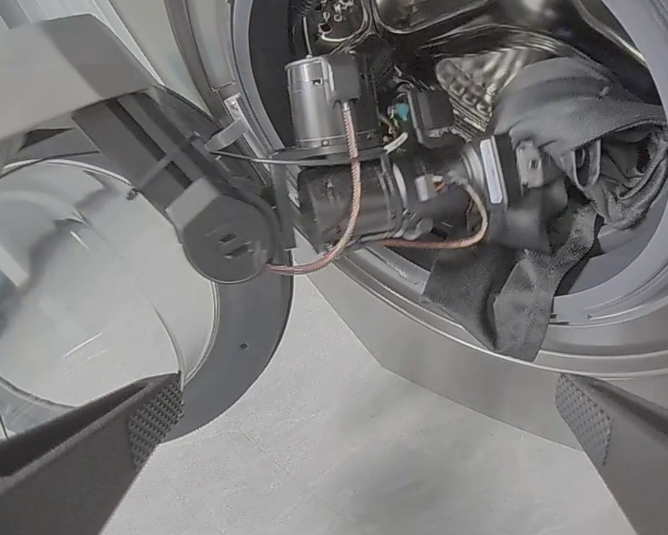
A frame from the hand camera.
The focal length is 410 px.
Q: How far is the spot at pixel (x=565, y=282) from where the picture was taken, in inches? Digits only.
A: 11
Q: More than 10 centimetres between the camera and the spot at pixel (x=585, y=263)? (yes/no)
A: Yes
